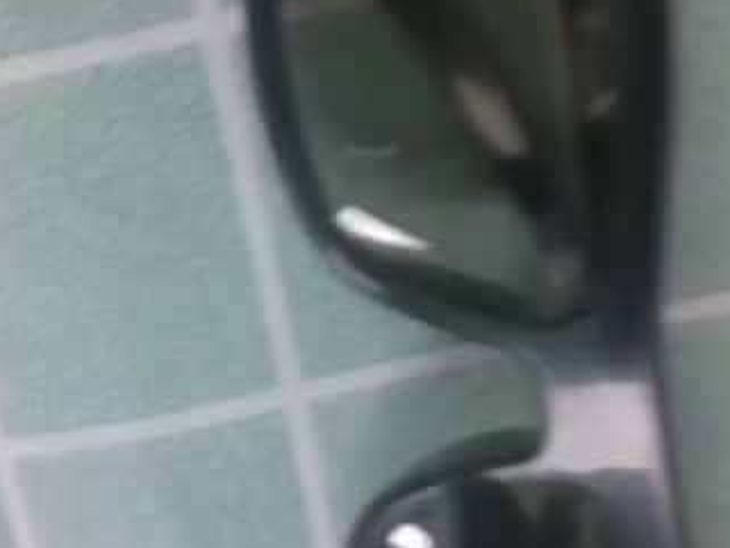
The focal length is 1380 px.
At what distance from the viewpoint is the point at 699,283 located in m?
0.180

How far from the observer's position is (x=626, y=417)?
0.181 m

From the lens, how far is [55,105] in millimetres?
163

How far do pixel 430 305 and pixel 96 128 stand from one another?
47mm

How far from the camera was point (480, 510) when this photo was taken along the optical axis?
10.9cm

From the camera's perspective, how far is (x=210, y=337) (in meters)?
0.174

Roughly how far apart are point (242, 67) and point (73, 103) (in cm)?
2.0

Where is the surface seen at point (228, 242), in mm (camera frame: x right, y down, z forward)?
(-17, -4, 170)

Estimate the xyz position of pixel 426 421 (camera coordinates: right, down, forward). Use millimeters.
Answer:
(8, 19, 181)

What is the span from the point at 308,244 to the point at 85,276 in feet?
0.092

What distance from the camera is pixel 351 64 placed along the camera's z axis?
16.5cm

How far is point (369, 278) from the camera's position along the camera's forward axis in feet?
0.570

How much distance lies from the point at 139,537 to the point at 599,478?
0.200ft

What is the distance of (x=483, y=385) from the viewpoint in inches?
7.11

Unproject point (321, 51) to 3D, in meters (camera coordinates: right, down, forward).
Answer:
(-0.005, -0.026, 0.165)

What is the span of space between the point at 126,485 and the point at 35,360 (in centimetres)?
2.1

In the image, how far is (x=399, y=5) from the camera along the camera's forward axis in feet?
0.537

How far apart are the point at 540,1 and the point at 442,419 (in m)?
0.054
